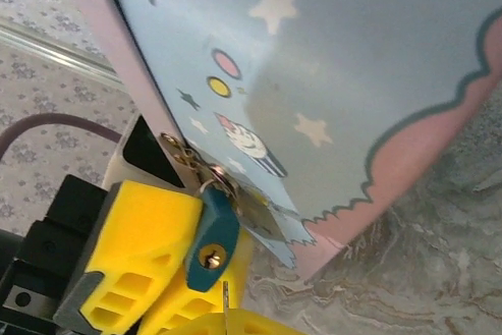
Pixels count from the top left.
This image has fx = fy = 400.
**Question:** narrower than 1 inch, the small teal padlock seen at column 212, row 232? Write 1 for yes and 0 for no.
**Answer:** 1

**Question:** At what distance from the camera does the object seen at column 225, row 297 appear? Report lengths in inches. Roughly is fine.
**Answer:** 5 inches

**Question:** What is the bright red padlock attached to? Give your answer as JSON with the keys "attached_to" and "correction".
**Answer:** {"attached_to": "a metal clasp on the pastel box", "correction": "the padlock is teal, not bright red"}

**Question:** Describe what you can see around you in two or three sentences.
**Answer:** A pastel box decorated with stars and a scalloped pink border stands tilted in view, with a teal padlock hanging from a metal clasp on it. Yellow and black gripper parts are close to the padlock. The surface on the right has a grey-brown marbled look, and there is a patterned pale surface at the upper left.

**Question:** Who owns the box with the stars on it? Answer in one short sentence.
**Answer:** I can't tell who owns it from this photo.

